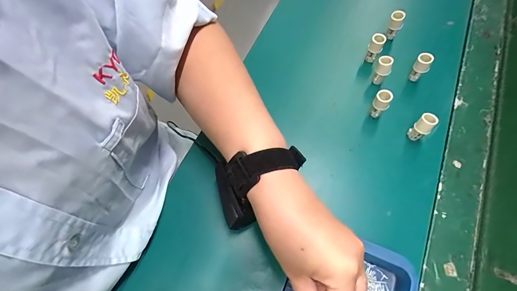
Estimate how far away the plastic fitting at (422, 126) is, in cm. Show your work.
Opposite edges: (434, 114), (410, 140)
Physical size ≈ 4.4 cm
Size in pixels = √((434 − 410)² + (140 − 114)²) = 35 px
Focal length ≈ 270 px
Depth = focal length × physical size ÷ size in pixels = 270 × 4.4 ÷ 35 = 33.9 cm
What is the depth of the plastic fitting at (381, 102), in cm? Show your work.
Opposite edges: (387, 89), (373, 118)
Physical size ≈ 4.1 cm
Size in pixels = √((387 − 373)² + (118 − 89)²) = 32 px
Depth = focal length × physical size ÷ size in pixels = 270 × 4.1 ÷ 32 = 34.6 cm
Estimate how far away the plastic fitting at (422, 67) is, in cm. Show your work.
Opposite edges: (428, 52), (413, 81)
Physical size ≈ 4.6 cm
Size in pixels = √((428 − 413)² + (81 − 52)²) = 33 px
Depth = focal length × physical size ÷ size in pixels = 270 × 4.6 ÷ 33 = 37.6 cm
